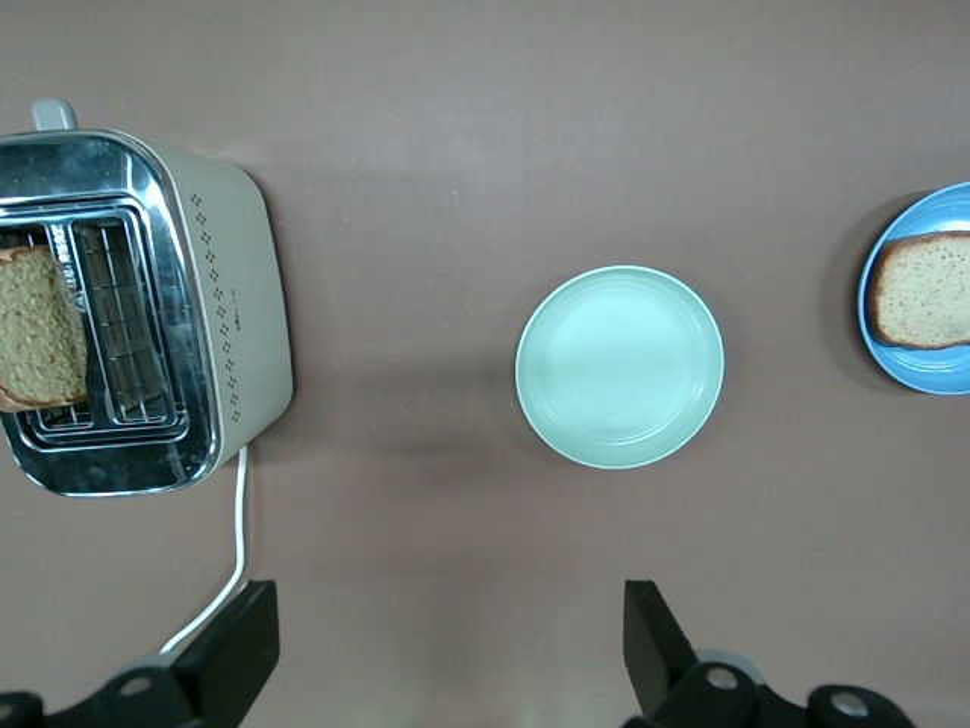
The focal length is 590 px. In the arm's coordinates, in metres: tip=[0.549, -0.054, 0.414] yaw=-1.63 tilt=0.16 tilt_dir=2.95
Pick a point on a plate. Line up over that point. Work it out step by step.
Plate: at (622, 349)
Spot straight below the gripper: (487, 329)
Gap right in the picture ≈ 0.131 m
Gap up in the picture ≈ -0.022 m
Picture right, in the arm's axes = (cos(yaw), sin(yaw)) = (cos(-1.63), sin(-1.63)) = (-0.059, -0.998)
Picture up, in the arm's axes = (-sin(yaw), cos(yaw)) = (0.998, -0.059)
Move = gap right * picture right + gap up * picture up = 0.131 * (-0.059, -0.998) + (-0.022) * (0.998, -0.059) = (-0.030, -0.129) m
New position = tip + move = (0.549, -0.054) + (-0.030, -0.129) = (0.519, -0.183) m
Distance to move = sqrt((-0.030)^2 + (-0.129)^2) = 0.132 m
Lined up before moving (within 0.02 m)? 0.132 >= 0.02, so no
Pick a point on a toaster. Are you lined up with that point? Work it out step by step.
Toaster: at (156, 234)
Spot straight below the gripper: (487, 329)
Gap right in the picture ≈ -0.209 m
Gap up in the picture ≈ 0.099 m
Picture right, in the arm's axes = (cos(yaw), sin(yaw)) = (cos(-1.63), sin(-1.63)) = (-0.059, -0.998)
Picture up, in the arm's axes = (-sin(yaw), cos(yaw)) = (0.998, -0.059)
Move = gap right * picture right + gap up * picture up = -0.209 * (-0.059, -0.998) + 0.099 * (0.998, -0.059) = (0.111, 0.203) m
New position = tip + move = (0.549, -0.054) + (0.111, 0.203) = (0.660, 0.149) m
Distance to move = sqrt(0.111^2 + 0.203^2) = 0.231 m
Lined up (within 0.02 m)? 0.231 >= 0.02, so no
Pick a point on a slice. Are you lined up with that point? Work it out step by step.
Slice: at (41, 332)
Spot straight below the gripper: (487, 329)
Gap right in the picture ≈ -0.294 m
Gap up in the picture ≈ 0.037 m
Picture right, in the arm's axes = (cos(yaw), sin(yaw)) = (cos(-1.63), sin(-1.63)) = (-0.059, -0.998)
Picture up, in the arm's axes = (-sin(yaw), cos(yaw)) = (0.998, -0.059)
Move = gap right * picture right + gap up * picture up = -0.294 * (-0.059, -0.998) + 0.037 * (0.998, -0.059) = (0.054, 0.291) m
New position = tip + move = (0.549, -0.054) + (0.054, 0.291) = (0.603, 0.237) m
Distance to move = sqrt(0.054^2 + 0.291^2) = 0.296 m
Lined up (within 0.02 m)? 0.296 >= 0.02, so no
